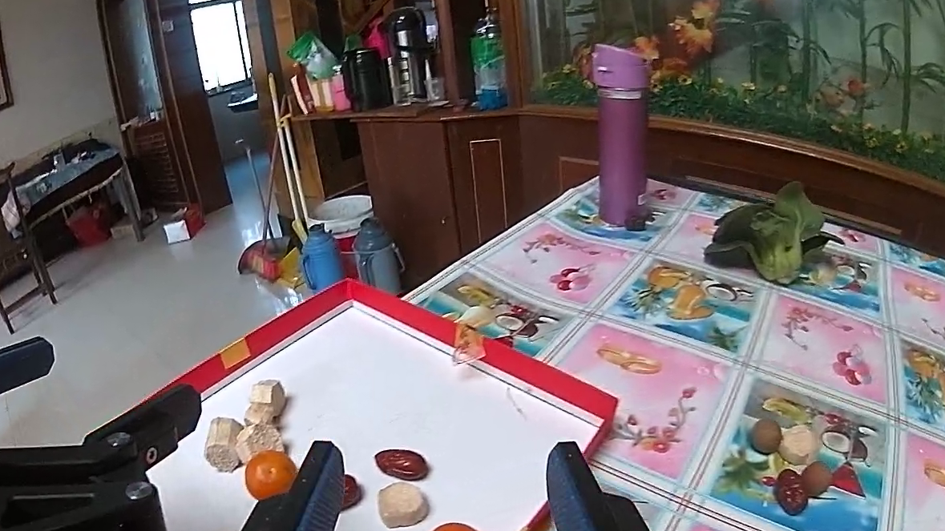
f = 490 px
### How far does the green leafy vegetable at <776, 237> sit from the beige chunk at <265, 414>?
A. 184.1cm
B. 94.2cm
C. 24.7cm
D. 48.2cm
D

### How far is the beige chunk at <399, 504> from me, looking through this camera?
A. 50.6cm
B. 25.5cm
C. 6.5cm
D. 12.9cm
B

